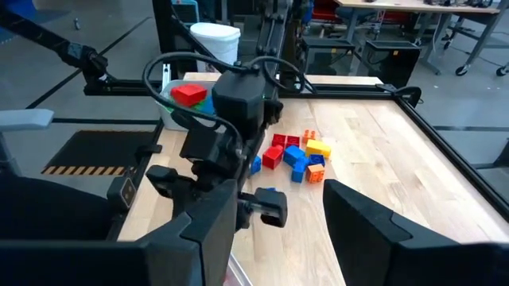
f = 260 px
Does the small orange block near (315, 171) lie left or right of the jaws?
Right.

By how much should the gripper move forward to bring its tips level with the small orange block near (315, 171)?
~38.7 cm.

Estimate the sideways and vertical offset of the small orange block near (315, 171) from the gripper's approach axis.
11.3 cm to the right; 18.8 cm down.

